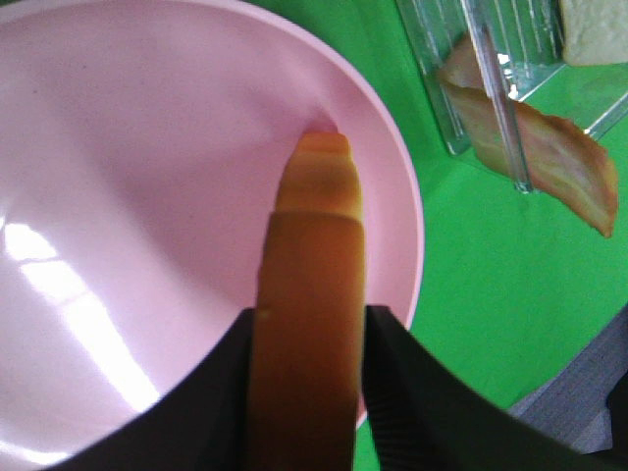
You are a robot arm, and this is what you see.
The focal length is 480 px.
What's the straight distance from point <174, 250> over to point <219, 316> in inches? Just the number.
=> 1.4
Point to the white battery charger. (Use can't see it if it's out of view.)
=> can't see it
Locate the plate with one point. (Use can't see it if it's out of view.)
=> <128, 177>
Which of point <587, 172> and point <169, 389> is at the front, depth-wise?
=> point <587, 172>
